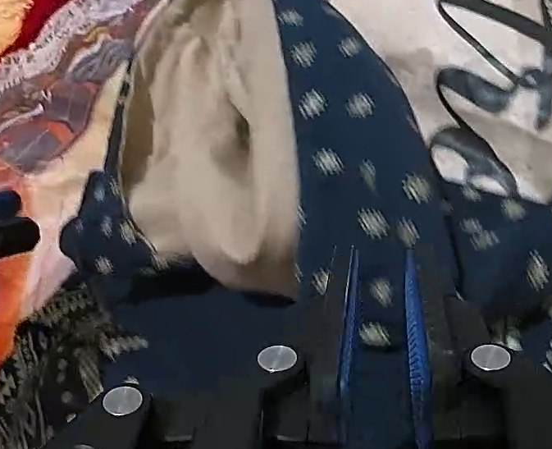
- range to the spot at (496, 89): 9 inches
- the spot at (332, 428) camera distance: 3 inches
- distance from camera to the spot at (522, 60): 9 inches
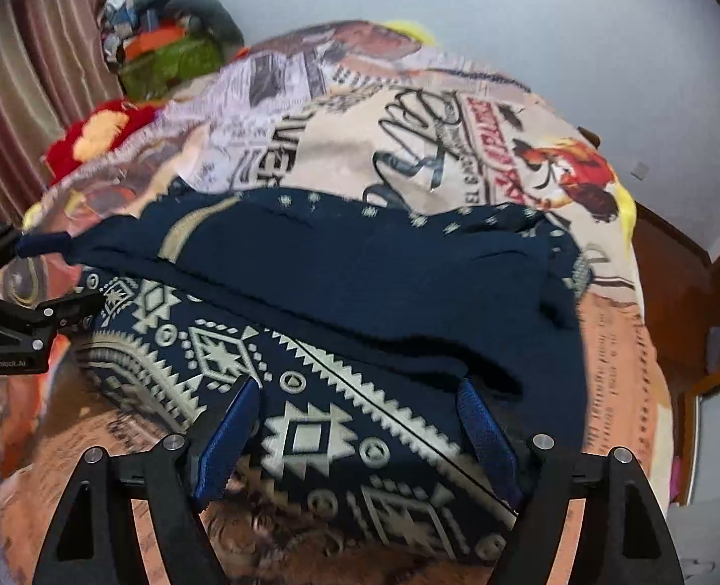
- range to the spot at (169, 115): 17 inches
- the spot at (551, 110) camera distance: 15 inches
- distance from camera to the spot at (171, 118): 16 inches
